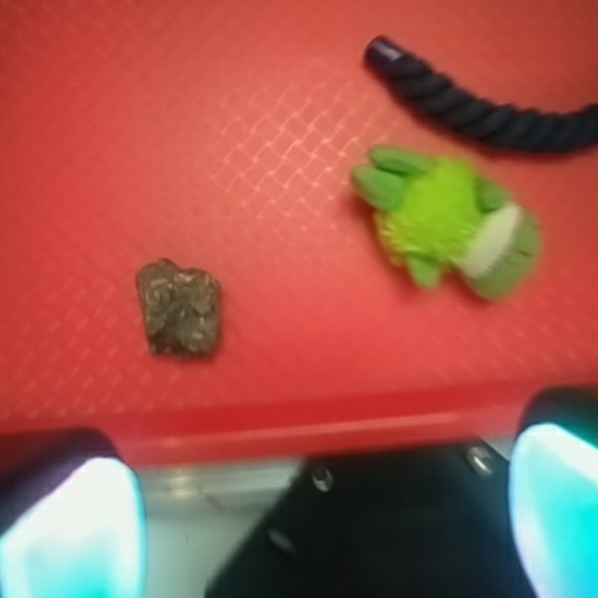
<question>Looking at the picture, what's the actual width of the rock at (180, 298)?
1) 28 mm 2) 43 mm 3) 67 mm</question>
<answer>1</answer>
<question>Distance of the tray at (112, 87) from the lens?
1) 204 mm 2) 119 mm 3) 351 mm</question>
<answer>1</answer>
<question>How much distance separates the camera from the rock at (180, 298)?
1) 120 mm 2) 181 mm 3) 275 mm</question>
<answer>2</answer>
